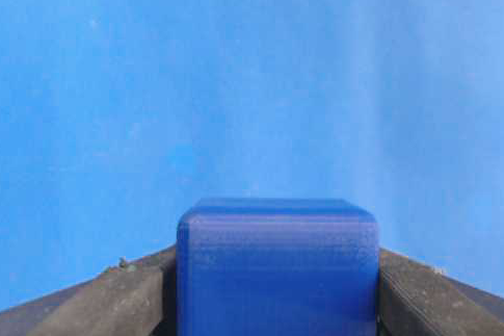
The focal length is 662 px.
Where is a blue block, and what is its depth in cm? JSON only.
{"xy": [277, 301], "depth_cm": 12.8}
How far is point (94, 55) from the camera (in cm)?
26.1
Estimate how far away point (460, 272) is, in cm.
28.5
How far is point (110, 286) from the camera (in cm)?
12.3
